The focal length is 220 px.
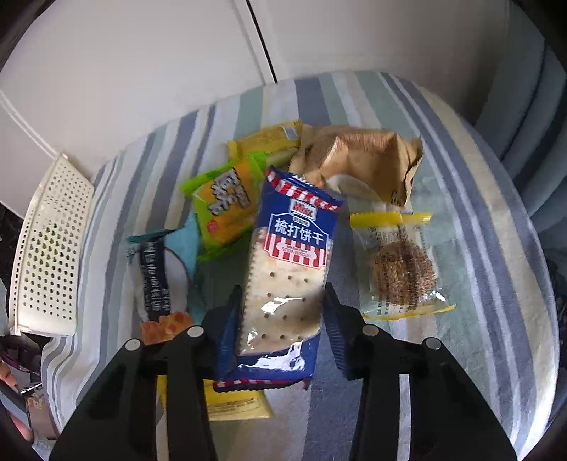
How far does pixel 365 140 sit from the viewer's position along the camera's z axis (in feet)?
0.42

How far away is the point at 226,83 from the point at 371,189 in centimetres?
24.3

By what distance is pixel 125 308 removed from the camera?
0.16 metres

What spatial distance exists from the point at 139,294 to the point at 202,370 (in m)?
0.10

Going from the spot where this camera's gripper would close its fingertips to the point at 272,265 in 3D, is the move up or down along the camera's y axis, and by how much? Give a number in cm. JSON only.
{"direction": "up", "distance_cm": 2.1}

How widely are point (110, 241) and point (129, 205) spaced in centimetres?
5.2

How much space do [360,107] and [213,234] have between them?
0.20m

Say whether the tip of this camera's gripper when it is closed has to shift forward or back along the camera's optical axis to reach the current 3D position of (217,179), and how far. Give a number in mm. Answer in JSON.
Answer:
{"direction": "forward", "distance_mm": 31}

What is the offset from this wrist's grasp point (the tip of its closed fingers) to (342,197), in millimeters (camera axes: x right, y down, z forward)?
(43, -64, 27)

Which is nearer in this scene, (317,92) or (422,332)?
(422,332)

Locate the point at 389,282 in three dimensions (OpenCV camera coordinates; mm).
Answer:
(59, 27, 109)

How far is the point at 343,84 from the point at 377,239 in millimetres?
210

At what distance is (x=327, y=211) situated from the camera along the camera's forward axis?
0.400ft

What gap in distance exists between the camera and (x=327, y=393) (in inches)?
4.09

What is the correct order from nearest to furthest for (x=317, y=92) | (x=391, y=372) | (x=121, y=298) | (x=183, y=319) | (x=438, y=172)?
(x=391, y=372), (x=183, y=319), (x=438, y=172), (x=121, y=298), (x=317, y=92)

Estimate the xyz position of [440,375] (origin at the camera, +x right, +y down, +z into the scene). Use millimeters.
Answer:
(53, 47, 47)

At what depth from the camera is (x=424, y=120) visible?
0.17 m

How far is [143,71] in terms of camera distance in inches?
7.34

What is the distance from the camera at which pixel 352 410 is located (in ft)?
0.31

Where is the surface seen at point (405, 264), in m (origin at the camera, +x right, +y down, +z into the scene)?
(0.069, 0.017, 0.108)

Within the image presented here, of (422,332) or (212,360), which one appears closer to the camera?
(212,360)

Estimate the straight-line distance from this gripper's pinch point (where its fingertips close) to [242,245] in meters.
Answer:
0.04

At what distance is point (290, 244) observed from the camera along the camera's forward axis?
0.11 metres

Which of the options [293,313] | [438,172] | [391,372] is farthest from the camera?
[438,172]

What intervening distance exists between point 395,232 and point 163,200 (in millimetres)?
215

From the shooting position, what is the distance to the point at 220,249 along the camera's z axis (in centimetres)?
14.3
